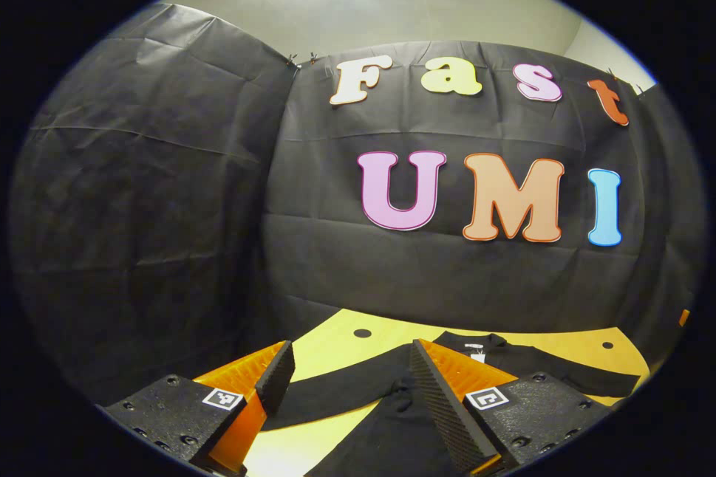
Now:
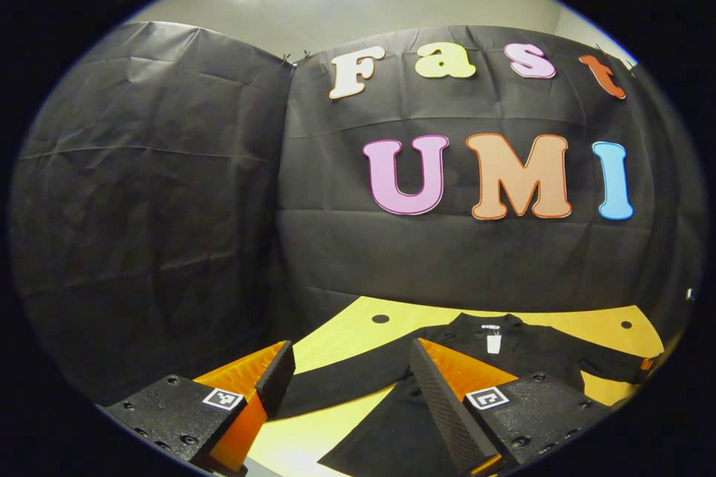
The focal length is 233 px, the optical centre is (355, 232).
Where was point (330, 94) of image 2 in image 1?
[331, 100]
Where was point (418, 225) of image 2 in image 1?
[406, 241]
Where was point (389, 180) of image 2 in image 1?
[382, 193]
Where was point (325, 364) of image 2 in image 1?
[307, 377]
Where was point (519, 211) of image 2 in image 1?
[510, 234]
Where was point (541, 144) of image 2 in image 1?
[539, 168]
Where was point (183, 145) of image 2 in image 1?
[176, 136]
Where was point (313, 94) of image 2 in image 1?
[314, 97]
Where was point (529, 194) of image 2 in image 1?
[521, 217]
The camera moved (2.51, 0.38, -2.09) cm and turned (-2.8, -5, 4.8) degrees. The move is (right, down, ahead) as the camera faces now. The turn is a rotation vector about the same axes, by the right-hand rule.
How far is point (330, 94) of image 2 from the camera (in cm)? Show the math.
Match in image 1: (331, 100)
Lens distortion: too large to triangulate
Depth ≈ 86.8 cm
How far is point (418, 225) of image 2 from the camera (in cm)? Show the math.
Match in image 1: (406, 241)
Lens distortion: small
Without the rotation = (406, 241) rotated by (2.8, 5, -4.8) degrees = (428, 224)
Disparity in x = 428 - 418 = 10 px
Pixels from centre = 428 - 355 = 73 px
Depth = (focal length * move right - pixels from centre * move ahead) / disparity = (233 * 2.51 - 73 * (-2.09)) / 10 = (584.83 - (-152.57)) / 10 = 737.4 / 10 = 73.7 cm
